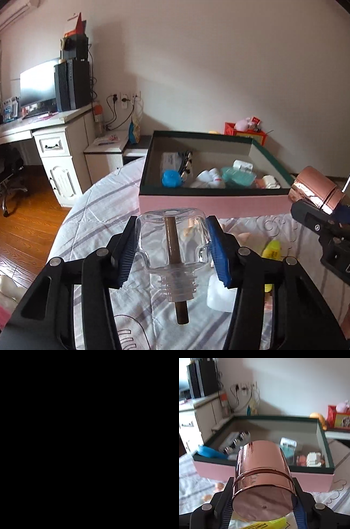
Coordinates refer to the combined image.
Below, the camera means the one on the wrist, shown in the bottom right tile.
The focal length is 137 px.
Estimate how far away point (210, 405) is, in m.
1.178
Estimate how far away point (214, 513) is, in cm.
7.2
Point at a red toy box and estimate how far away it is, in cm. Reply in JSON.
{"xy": [344, 419], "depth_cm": 105.9}
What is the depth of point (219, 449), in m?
0.322
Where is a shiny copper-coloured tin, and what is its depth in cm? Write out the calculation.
Pixel: (262, 470)
Edges: (235, 478), (293, 483)
Span in the image = √((293 − 235)² + (483 − 478)²) = 58 px
Real span ≈ 4.1 cm
Depth = focal length × real span / span in the image = 137 × 4.1 / 58 = 9.7 cm
